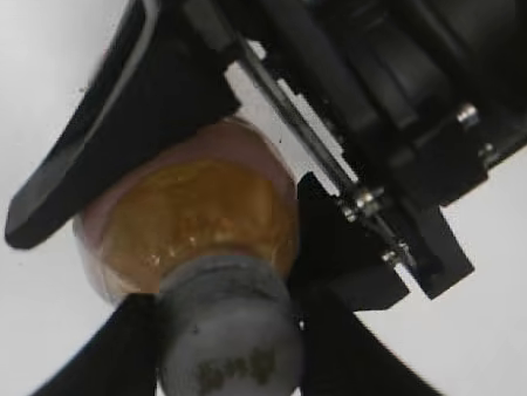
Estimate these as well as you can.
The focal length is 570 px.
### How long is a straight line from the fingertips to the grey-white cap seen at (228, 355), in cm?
1.8 centimetres

